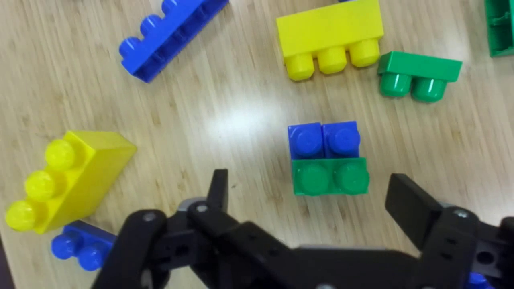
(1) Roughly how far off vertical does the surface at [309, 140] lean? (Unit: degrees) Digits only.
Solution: 79
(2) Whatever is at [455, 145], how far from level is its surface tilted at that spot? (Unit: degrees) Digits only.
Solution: 0
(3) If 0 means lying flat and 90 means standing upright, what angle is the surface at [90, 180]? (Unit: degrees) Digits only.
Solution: 89
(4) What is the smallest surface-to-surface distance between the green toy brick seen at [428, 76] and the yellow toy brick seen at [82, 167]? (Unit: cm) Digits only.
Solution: 26
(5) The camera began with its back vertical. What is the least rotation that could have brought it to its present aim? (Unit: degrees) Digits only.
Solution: 83
